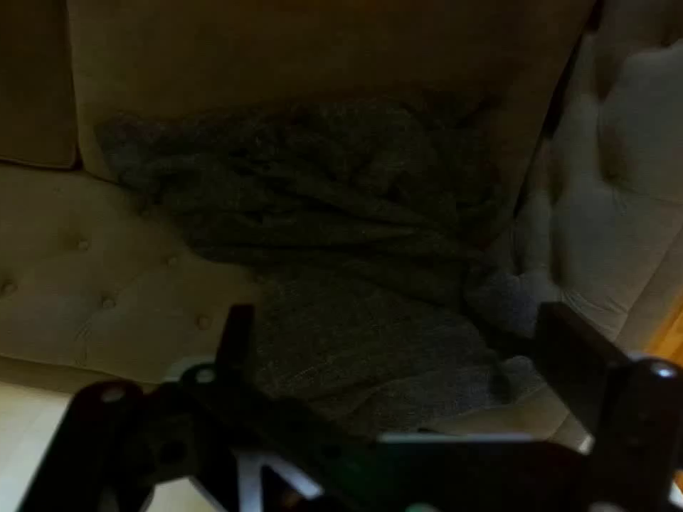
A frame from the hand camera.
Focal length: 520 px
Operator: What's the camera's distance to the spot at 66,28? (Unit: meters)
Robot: 0.815 meters or so.
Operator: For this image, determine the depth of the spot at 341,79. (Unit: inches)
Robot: The camera is 32.4 inches from the spot at 341,79.
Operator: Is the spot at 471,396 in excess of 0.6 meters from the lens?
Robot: yes
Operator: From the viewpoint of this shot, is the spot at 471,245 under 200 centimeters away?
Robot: yes
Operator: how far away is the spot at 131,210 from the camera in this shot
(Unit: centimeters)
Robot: 95.3 centimeters from the camera.
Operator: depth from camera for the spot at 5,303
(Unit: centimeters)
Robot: I'd say 77.9 centimeters.
